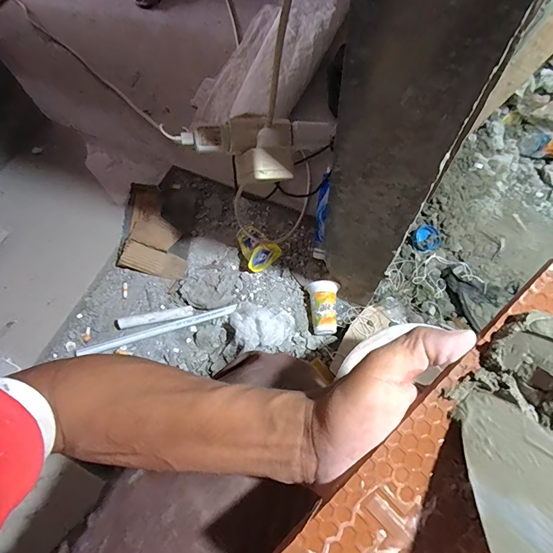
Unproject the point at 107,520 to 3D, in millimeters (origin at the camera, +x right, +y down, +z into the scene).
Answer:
(-144, 208, 303)

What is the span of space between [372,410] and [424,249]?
27.43 inches

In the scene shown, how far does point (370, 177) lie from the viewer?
0.41 metres

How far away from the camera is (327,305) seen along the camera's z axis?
68.3 centimetres

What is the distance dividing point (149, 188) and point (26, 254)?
33.7cm

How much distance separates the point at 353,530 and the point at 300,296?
0.55 m

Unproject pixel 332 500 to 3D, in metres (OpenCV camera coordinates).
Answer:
(0.031, 0.126, 0.200)

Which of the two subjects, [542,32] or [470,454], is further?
[542,32]

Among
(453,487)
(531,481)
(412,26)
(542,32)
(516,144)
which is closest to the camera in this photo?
(531,481)

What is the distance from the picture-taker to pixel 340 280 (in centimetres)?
69.6

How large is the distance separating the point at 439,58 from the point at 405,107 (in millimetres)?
52

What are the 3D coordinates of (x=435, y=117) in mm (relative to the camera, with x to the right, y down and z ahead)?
(139, -139, 310)

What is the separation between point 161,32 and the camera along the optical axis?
1.13 meters

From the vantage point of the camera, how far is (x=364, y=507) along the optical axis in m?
0.20

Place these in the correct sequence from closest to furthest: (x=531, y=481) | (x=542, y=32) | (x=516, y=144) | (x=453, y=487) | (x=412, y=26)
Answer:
1. (x=531, y=481)
2. (x=453, y=487)
3. (x=412, y=26)
4. (x=542, y=32)
5. (x=516, y=144)

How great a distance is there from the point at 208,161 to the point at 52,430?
0.78m

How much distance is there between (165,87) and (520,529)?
1.09m

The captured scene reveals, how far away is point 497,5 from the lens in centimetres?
22.7

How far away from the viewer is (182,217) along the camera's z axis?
0.83 meters

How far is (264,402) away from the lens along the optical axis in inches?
9.27

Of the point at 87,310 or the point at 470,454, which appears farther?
the point at 87,310

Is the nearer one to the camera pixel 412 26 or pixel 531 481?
pixel 531 481

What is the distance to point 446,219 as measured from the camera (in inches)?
33.43
